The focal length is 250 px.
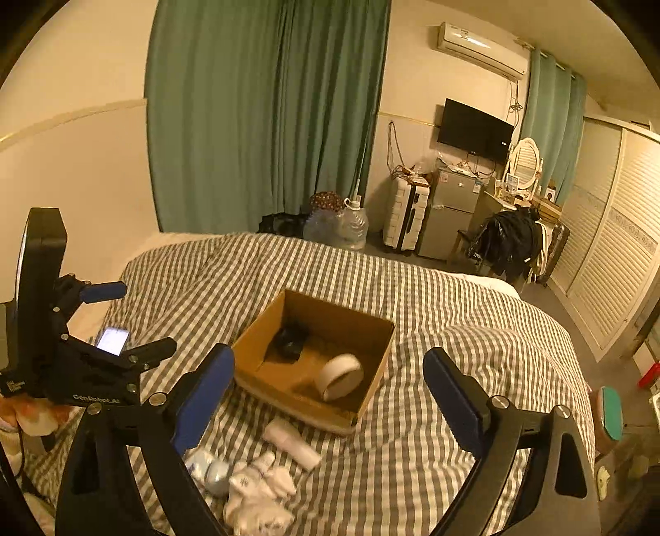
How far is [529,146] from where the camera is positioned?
1648 mm

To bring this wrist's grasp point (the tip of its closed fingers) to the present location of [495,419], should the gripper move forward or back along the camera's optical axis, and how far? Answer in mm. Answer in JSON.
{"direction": "back", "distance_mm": 62}

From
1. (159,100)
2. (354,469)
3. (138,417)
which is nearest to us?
(138,417)

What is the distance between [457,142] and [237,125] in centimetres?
183.6

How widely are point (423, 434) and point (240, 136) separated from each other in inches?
72.36

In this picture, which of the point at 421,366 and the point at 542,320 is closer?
the point at 421,366

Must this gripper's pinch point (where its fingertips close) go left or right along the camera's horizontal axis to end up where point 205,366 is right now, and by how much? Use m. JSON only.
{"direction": "left", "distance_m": 0.054}

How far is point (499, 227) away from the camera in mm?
1226

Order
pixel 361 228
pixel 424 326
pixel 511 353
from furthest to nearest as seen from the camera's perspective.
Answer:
1. pixel 361 228
2. pixel 424 326
3. pixel 511 353

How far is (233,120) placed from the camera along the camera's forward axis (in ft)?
4.303

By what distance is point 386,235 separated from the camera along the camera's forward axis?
6.944ft

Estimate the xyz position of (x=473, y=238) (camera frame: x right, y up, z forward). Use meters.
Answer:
(0.951, 0.254, 1.483)

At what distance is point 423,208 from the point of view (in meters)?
1.888

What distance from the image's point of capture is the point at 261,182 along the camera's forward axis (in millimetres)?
2089

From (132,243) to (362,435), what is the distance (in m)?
0.932

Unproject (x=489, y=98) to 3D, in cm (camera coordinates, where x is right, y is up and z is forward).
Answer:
(147.7, 164.9, 157.3)

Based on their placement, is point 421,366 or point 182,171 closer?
point 421,366

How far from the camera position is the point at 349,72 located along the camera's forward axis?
1.763m

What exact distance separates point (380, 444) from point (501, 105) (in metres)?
2.730

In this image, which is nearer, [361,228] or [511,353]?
[511,353]

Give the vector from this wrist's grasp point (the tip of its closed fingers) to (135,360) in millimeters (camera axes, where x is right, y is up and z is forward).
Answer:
(-141, -24, 7)

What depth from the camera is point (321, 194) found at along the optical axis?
2386 millimetres

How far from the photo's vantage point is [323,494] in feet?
0.811

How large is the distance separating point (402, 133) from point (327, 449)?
7.666 feet

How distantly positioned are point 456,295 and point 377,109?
1977 mm

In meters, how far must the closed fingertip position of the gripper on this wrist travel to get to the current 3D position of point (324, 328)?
0.367

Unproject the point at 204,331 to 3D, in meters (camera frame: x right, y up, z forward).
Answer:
(-0.234, -0.103, 0.427)
